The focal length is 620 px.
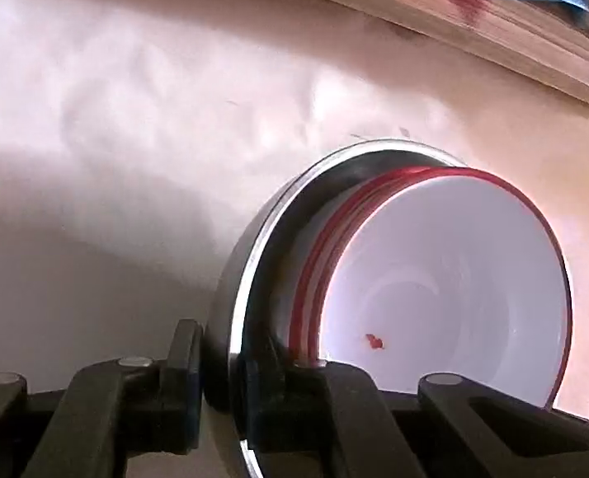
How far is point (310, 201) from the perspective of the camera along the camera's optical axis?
14.8 centimetres

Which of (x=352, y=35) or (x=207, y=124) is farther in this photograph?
(x=352, y=35)

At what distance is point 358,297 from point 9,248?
0.103 m

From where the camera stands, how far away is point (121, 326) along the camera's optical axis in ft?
0.594

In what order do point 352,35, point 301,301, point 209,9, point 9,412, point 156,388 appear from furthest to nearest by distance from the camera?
point 352,35, point 209,9, point 301,301, point 156,388, point 9,412

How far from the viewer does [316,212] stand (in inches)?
5.82

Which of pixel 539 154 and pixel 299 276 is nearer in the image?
pixel 299 276

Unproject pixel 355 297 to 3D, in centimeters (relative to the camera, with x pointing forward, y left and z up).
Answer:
(17.1, -1.7, -1.6)

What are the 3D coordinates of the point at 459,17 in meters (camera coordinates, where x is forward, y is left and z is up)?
(0.214, -0.063, 0.081)

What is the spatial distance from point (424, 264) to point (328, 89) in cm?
10.6

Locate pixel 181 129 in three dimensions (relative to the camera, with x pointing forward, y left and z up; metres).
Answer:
(0.211, 0.039, 0.038)

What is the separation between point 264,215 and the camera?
5.63 inches

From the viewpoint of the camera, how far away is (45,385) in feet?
0.539

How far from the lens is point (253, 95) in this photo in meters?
0.230

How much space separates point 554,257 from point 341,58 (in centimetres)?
13.1

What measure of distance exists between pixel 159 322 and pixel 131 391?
88mm

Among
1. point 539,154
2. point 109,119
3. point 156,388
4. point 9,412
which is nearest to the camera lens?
point 9,412

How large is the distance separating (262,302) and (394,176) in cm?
4.5

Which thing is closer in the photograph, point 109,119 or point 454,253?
point 454,253

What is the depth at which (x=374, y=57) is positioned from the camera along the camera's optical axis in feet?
0.865

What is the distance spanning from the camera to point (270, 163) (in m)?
0.227

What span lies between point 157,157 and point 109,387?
0.402 feet

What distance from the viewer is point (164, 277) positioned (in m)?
0.193
